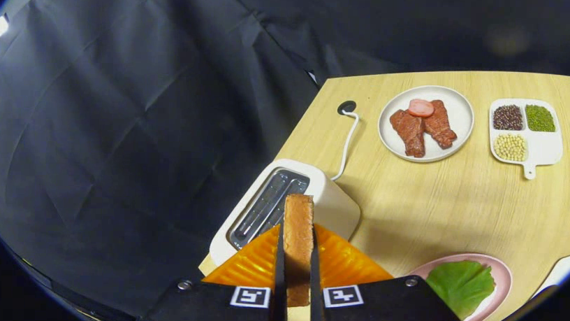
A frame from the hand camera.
From where the picture was taken, the white toaster at column 327, row 201 is about 28.0 cm away.
Looking through the camera, the wooden table at column 473, row 208 is about 25.8 cm away.
The scene depth at the orange ridged tray at column 348, row 264 is 9.5 cm.
Measured point to point, the white toaster at column 327, row 201 and the orange ridged tray at column 348, row 264 are 18.6 cm apart.
